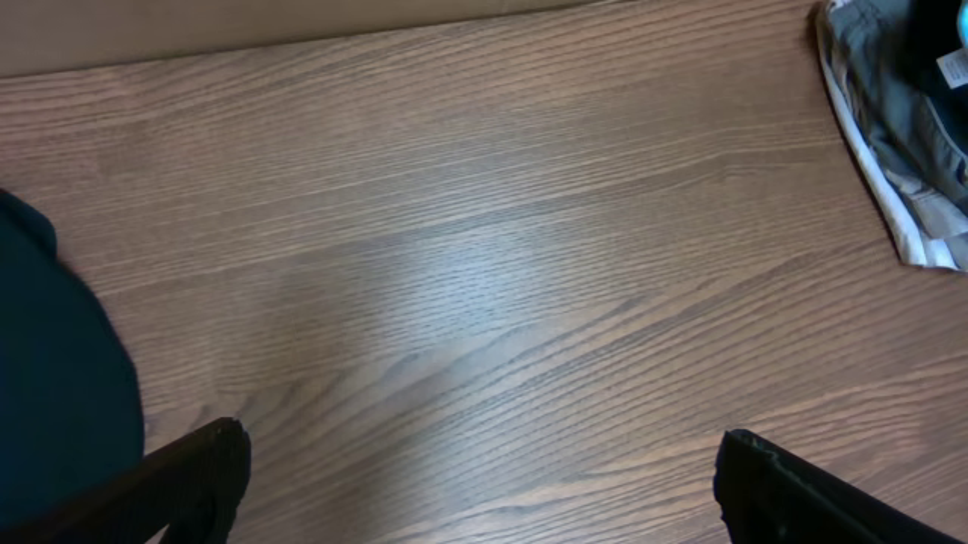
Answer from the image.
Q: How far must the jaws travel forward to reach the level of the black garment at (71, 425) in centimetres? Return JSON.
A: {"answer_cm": 16.7}
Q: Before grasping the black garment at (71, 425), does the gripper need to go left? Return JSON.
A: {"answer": true}
